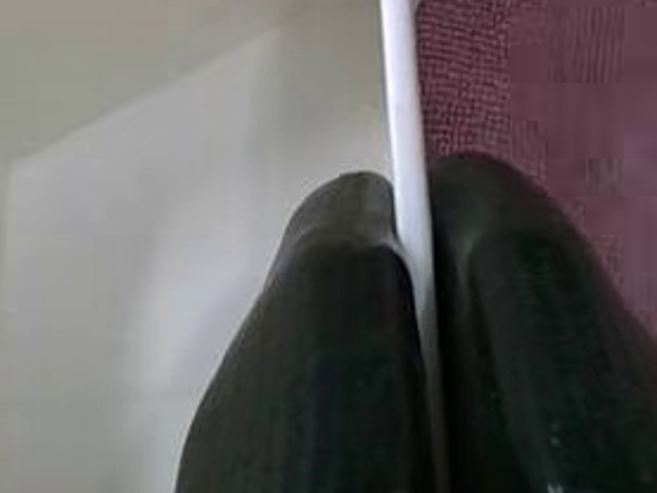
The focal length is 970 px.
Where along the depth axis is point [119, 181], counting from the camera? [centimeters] 14.2
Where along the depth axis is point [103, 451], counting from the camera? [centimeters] 13.2
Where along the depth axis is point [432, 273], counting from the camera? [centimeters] 7.7
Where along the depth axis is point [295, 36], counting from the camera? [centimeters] 14.0
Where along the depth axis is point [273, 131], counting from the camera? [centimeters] 13.8
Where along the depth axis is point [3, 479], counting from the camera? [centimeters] 13.5
